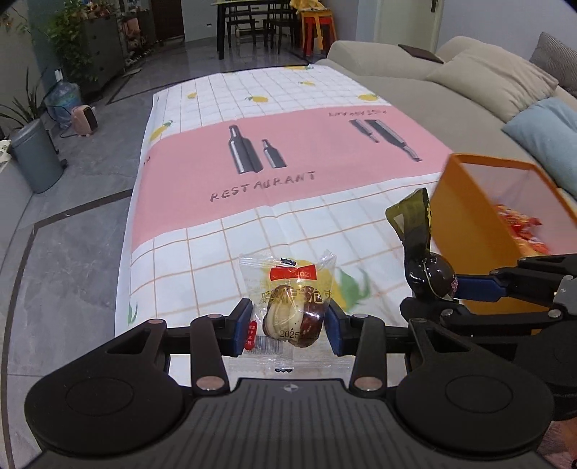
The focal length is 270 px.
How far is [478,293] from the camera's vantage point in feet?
0.511

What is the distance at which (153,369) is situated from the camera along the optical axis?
0.194ft

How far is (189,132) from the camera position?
1.649 ft

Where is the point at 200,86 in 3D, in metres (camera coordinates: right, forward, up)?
(-0.279, 0.703, 0.477)

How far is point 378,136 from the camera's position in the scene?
0.498 metres

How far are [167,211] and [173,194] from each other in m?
0.037

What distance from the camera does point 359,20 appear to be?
1768 mm

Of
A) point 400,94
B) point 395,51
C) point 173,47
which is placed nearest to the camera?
point 400,94

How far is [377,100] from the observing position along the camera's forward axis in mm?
635

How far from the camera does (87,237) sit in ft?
2.717

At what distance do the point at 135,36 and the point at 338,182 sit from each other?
5.237 meters

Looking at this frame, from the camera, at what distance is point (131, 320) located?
0.264 m

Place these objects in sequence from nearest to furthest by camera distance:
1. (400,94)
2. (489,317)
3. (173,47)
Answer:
1. (489,317)
2. (400,94)
3. (173,47)

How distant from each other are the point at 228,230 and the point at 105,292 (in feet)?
2.117

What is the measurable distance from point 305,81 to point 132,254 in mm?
692

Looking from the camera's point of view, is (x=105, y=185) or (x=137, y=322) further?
(x=105, y=185)

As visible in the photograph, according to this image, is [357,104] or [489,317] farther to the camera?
[357,104]

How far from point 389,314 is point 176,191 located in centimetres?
34.3

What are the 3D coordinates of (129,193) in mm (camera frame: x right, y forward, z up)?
(-685, 984, 200)

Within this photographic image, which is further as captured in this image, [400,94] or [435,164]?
[400,94]

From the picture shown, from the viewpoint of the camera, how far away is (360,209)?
0.361m

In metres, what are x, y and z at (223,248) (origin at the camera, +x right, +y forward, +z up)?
(-0.080, 0.314, -0.010)

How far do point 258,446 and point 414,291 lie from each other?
0.139m
